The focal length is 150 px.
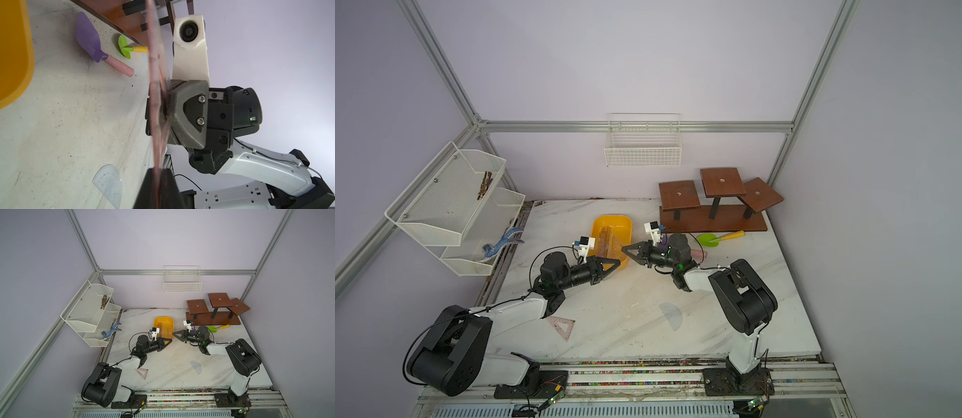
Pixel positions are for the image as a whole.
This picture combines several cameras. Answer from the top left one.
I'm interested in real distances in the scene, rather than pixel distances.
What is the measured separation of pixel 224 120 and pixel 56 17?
30.2 cm

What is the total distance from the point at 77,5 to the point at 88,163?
294 millimetres

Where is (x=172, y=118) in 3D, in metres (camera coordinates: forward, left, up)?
(0.096, -0.003, -0.008)

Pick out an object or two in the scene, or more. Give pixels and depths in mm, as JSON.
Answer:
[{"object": "purple shovel", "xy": [88, 38], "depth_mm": 288}]

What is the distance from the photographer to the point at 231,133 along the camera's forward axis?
16.3cm

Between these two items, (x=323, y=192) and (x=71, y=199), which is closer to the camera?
(x=71, y=199)

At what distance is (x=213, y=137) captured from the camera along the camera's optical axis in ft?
0.515

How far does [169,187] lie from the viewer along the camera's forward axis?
73 mm

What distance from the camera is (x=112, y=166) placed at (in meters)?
0.324

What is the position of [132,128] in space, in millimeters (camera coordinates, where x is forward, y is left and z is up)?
(439, 108, -67)

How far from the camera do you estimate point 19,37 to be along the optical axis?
0.126 meters

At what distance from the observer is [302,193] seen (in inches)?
12.33

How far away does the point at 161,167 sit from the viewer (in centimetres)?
7.3

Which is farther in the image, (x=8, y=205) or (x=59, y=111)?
(x=59, y=111)

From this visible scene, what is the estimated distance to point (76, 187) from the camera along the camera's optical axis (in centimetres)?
23.3

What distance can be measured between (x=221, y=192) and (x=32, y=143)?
17.54 inches

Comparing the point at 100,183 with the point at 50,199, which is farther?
the point at 100,183

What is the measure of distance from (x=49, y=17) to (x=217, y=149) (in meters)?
0.304
